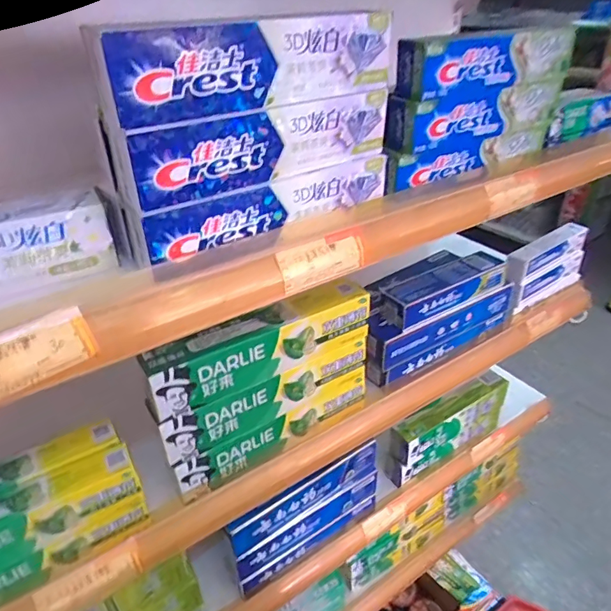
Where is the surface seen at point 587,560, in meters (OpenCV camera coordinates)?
(0.921, 0.835, 1.538)

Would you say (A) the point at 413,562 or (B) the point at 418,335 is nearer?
(B) the point at 418,335

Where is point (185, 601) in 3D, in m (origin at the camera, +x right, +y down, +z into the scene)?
(-0.140, 0.347, 0.552)

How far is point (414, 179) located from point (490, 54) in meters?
0.128

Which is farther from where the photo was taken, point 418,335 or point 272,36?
point 418,335

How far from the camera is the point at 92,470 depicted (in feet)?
1.335

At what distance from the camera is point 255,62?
32.6 cm

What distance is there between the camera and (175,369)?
1.322 ft

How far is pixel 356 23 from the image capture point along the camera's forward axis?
356mm

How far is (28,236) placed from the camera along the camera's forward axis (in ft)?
1.097

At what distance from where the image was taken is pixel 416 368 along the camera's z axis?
611 millimetres

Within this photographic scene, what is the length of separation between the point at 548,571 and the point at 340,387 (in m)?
1.413

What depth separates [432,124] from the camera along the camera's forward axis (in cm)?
44.5

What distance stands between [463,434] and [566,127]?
49.8cm

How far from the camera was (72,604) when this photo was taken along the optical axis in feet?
1.388

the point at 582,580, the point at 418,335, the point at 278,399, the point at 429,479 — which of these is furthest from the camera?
the point at 582,580

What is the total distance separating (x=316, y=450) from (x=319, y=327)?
0.247 meters

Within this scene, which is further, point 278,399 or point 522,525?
point 522,525

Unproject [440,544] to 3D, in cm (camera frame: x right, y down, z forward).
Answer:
(28.7, 50.9, 100.1)

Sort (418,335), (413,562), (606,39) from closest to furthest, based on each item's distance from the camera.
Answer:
(418,335) < (413,562) < (606,39)

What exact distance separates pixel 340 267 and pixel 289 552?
17.15 inches

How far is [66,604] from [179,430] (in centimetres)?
18.2

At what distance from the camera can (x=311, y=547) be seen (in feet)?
2.180
